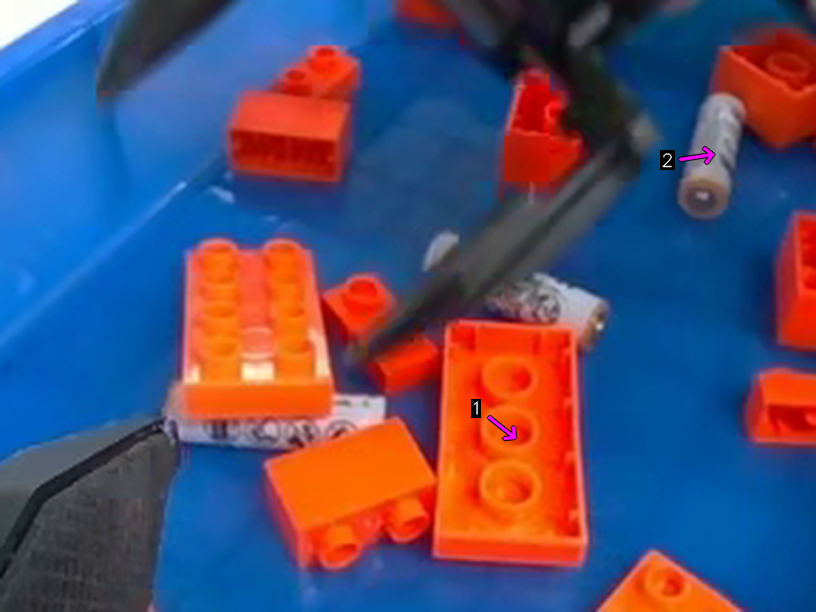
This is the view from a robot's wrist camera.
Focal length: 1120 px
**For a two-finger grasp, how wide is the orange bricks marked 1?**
about 2.8 cm

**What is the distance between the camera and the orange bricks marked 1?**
about 23.1 cm

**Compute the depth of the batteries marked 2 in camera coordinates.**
about 29.4 cm

